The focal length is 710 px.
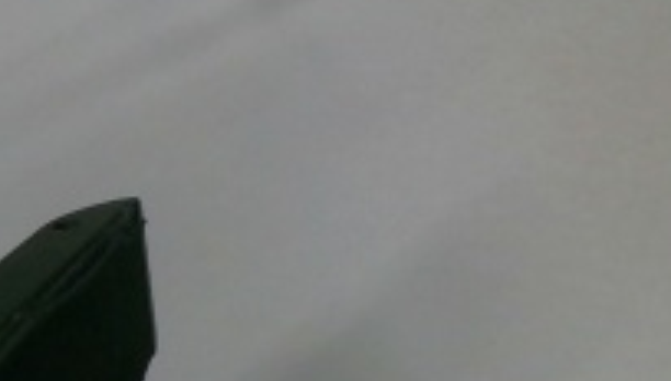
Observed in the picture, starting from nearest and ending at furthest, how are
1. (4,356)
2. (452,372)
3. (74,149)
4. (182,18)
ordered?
1. (4,356)
2. (452,372)
3. (74,149)
4. (182,18)

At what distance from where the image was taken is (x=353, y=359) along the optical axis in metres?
0.150

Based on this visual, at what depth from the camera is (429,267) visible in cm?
16.4

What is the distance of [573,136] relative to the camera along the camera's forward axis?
191 millimetres

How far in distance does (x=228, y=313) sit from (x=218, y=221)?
2.4cm

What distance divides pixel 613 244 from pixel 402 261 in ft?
0.174

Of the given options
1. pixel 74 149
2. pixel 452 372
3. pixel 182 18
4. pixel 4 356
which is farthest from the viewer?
pixel 182 18

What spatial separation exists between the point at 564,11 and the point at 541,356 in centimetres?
11.8

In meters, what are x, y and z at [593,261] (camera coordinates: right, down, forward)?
(0.062, 0.017, 0.168)

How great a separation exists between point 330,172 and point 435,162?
0.027m

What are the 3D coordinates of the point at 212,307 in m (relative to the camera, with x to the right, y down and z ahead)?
(-0.026, 0.025, 0.155)

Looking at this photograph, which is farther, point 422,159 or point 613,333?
point 422,159

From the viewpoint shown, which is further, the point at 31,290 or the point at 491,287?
the point at 491,287

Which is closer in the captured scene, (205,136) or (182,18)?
(205,136)

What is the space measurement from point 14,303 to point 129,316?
0.019 metres

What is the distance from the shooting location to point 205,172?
0.176 metres

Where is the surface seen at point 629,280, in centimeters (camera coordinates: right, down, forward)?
(7.0, 2.2, 16.6)

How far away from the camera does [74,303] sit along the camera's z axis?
75 mm

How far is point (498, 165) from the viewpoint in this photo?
18.3cm

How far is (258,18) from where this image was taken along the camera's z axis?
8.19 inches

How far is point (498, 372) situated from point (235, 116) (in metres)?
0.091

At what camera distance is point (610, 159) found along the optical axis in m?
0.187

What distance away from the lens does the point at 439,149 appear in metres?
0.185
